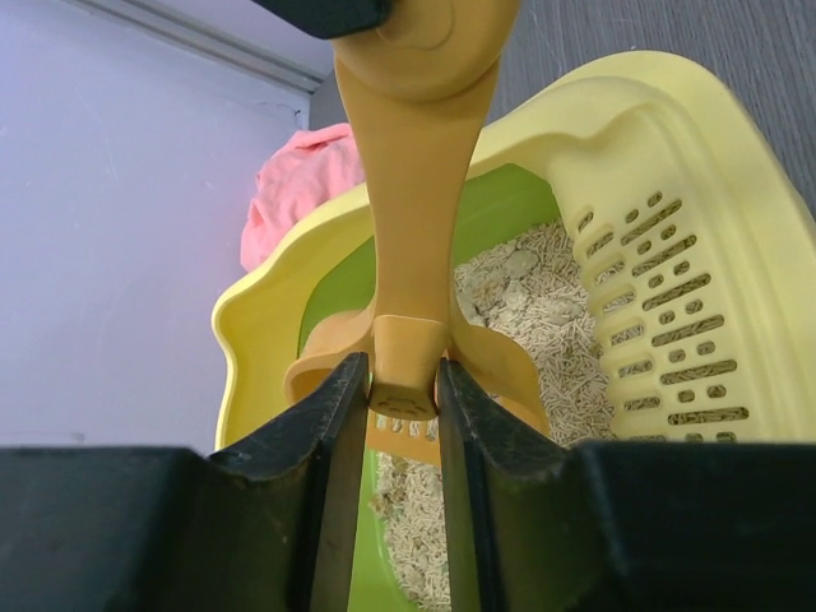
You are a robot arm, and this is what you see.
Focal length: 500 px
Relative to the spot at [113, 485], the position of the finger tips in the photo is higher.
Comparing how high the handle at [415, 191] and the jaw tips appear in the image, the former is higher.
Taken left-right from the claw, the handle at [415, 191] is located 0.4cm to the right.
